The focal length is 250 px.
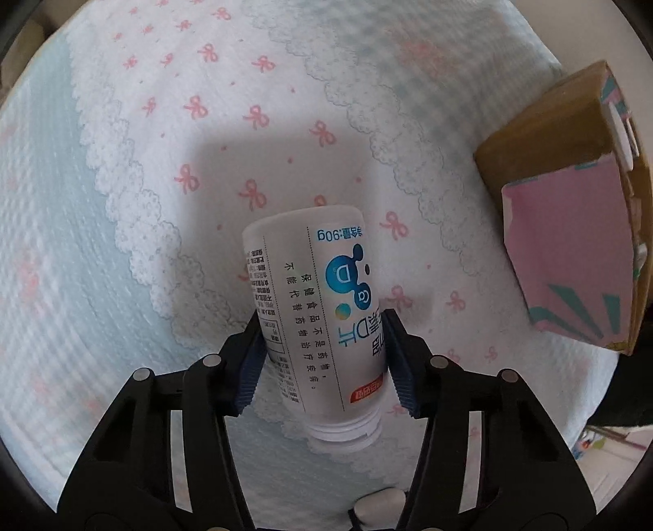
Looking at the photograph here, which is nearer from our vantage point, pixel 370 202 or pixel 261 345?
pixel 261 345

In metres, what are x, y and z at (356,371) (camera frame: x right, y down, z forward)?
(0.011, 0.044, 0.087)

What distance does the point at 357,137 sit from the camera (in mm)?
126

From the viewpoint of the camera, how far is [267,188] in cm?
12.1

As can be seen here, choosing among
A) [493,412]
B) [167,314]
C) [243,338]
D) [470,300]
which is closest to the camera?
[493,412]

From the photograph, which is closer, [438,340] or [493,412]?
[493,412]

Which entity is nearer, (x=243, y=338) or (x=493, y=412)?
(x=493, y=412)

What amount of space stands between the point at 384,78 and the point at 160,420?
0.659 feet

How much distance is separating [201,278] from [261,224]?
0.055 m

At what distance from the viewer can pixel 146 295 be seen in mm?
111

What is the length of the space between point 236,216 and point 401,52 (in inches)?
6.13

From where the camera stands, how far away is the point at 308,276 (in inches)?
3.34

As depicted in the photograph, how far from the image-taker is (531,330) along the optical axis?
0.484 feet

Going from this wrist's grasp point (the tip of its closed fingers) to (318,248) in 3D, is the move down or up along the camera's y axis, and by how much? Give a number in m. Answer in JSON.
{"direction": "up", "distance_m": 0.037}

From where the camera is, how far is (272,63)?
0.399ft

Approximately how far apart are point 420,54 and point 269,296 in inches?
7.34

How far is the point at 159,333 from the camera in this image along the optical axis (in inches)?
4.40

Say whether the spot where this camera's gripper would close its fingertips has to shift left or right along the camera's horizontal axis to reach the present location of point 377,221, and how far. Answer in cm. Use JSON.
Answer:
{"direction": "right", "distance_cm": 2.7}

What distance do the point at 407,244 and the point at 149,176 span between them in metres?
0.151

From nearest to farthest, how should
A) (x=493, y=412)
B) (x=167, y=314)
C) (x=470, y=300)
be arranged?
(x=493, y=412) < (x=167, y=314) < (x=470, y=300)

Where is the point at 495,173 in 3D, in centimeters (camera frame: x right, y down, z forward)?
(9.9, -4.7, 11.8)

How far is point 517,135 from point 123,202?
22.1 cm

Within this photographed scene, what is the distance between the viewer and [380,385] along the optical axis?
9.3 cm

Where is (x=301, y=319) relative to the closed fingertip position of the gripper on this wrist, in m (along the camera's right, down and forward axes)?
(-0.009, -0.012, -0.045)

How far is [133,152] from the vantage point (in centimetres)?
11.2

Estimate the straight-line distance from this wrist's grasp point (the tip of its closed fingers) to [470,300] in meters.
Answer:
0.091

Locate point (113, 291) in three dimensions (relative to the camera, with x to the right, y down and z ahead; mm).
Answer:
(-125, 22, 107)
